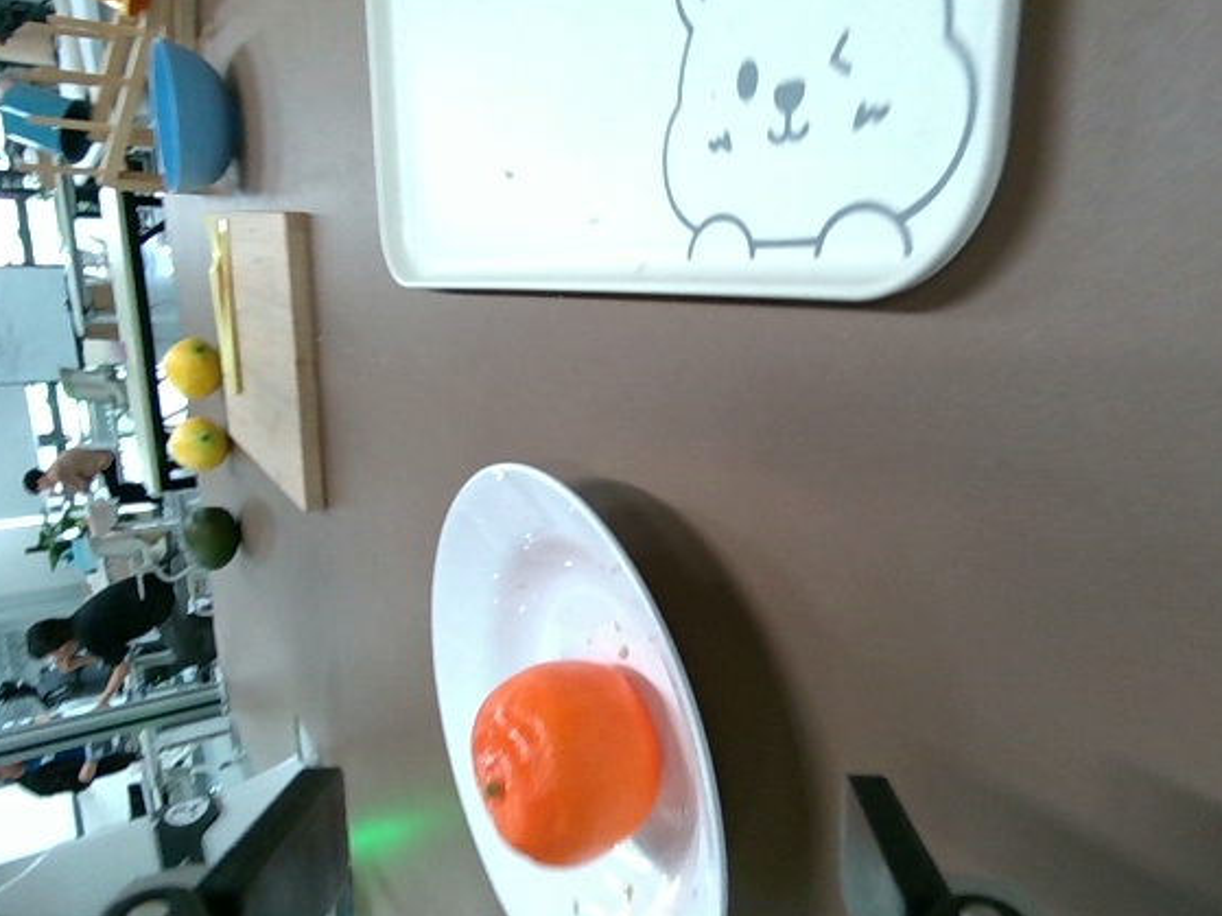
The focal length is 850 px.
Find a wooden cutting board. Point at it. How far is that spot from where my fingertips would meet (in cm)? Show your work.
Where the fingertips would meet: at (601, 792), depth ~ 16.4 cm
Wooden cutting board: at (269, 394), depth ~ 75.7 cm
Forward = object depth - fingertip depth = 75.7 - 16.4 = 59.3 cm
Right of the fingertips ~ -33.7 cm
Down from the fingertips ~ -14.1 cm
Total distance = sqrt(forward**2 + right**2 + down**2) = sqrt(59.3**2 + (-33.7)**2 + (-14.1)**2) = 69.6 cm
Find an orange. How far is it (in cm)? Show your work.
Position in the image: (567, 753)
Opposite edges: (536, 665), (599, 854)
Size in the image = sqrt((599 - 536)**2 + (854 - 665)**2) = 199 px
Real size ~ 7.1 cm
Depth = focal length * real size / size in the image = 850 * 7.1 / 199 = 30.3 cm
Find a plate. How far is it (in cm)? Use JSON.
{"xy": [536, 584], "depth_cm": 37.9}
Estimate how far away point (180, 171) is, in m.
0.767
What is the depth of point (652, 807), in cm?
32.6
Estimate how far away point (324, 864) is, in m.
0.142
